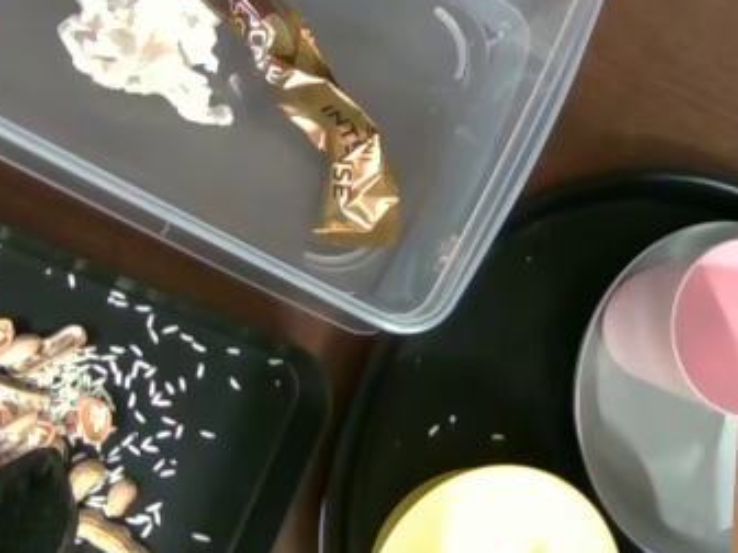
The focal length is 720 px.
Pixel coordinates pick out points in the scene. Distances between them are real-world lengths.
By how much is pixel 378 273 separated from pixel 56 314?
0.478ft

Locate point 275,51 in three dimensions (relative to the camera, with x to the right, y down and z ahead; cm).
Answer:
(-3.7, -9.1, 28.7)

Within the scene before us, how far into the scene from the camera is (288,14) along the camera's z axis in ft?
0.961

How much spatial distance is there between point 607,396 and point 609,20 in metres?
0.210

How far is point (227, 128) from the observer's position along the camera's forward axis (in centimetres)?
34.3

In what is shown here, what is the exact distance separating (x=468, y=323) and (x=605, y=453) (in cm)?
10.0

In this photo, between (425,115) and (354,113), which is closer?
(354,113)

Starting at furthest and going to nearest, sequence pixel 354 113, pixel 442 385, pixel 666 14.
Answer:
pixel 666 14, pixel 442 385, pixel 354 113

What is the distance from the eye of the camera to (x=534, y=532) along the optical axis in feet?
1.162

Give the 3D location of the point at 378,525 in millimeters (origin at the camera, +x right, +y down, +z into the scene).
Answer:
(6, 119, 349)

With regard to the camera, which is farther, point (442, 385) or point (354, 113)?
point (442, 385)

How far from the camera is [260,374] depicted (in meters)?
0.343

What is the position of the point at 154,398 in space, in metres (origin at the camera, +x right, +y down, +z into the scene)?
(-0.095, 0.054, 0.333)

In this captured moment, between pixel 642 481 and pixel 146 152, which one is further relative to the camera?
pixel 642 481

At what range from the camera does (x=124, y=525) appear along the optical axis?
1.078ft

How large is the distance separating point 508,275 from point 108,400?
0.652ft

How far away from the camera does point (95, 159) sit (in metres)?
0.332

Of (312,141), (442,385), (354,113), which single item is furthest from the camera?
(442,385)

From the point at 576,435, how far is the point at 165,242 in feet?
0.746

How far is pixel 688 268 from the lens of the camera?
0.290 metres

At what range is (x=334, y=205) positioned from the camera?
0.331 meters

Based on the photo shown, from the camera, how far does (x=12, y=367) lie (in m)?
0.319

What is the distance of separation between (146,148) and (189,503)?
0.164m
